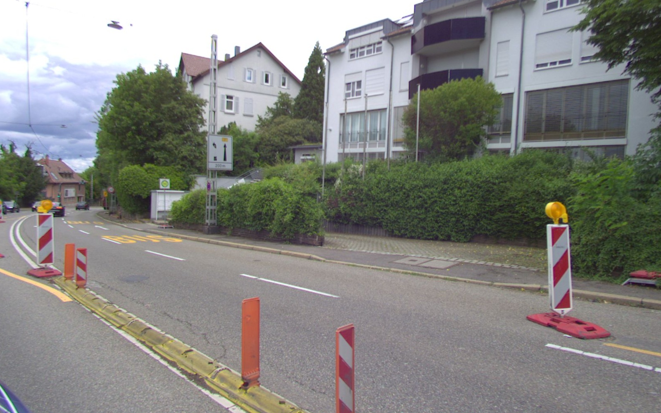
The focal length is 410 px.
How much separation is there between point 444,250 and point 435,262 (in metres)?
2.77

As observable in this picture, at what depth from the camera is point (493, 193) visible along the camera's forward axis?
47.1ft

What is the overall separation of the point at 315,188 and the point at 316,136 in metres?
24.4

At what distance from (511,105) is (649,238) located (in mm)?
15929

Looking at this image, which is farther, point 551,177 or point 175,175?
point 175,175

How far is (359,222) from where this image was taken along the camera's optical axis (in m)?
19.2

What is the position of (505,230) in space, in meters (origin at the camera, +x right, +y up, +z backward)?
(6.04, -0.81, -14.24)

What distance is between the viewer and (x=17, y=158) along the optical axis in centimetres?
6803

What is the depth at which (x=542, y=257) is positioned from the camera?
11.0m

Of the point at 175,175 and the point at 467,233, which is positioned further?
the point at 175,175

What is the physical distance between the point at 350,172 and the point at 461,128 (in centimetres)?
588

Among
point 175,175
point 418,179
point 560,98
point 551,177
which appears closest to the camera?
point 551,177

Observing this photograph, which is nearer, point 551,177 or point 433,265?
point 433,265

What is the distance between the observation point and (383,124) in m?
28.4

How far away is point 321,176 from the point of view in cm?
2250

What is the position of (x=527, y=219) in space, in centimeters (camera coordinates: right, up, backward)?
(655, -43, -1362)

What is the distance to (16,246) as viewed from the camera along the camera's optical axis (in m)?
14.8

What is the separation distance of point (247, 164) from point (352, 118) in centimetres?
1021

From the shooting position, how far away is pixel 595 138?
63.0ft

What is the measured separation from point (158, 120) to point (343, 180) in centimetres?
2096

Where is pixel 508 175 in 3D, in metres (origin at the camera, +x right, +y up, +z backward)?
(6.25, 1.06, -14.39)

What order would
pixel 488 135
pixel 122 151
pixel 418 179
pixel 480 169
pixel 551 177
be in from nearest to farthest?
1. pixel 551 177
2. pixel 480 169
3. pixel 418 179
4. pixel 488 135
5. pixel 122 151

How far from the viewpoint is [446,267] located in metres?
9.88
